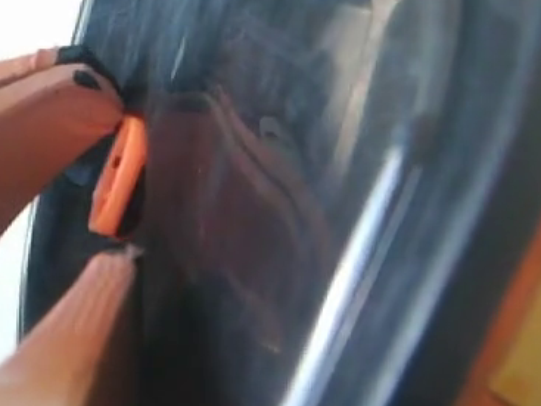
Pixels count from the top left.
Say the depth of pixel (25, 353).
Approx. 0.087 metres.
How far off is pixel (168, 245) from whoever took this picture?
Approx. 0.113 metres.
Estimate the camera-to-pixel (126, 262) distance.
Approx. 0.111 metres.
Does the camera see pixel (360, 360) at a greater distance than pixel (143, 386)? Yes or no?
No.
